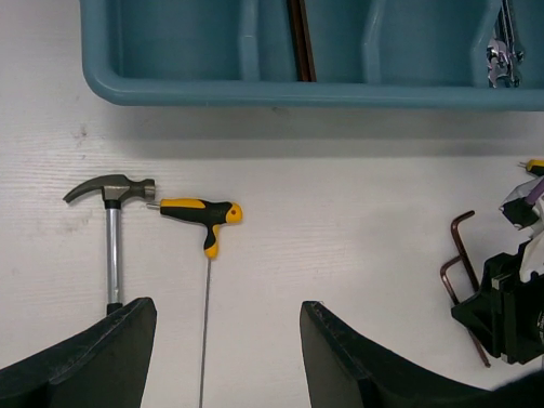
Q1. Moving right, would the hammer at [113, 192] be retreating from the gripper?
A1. no

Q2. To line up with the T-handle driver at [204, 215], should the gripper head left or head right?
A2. left

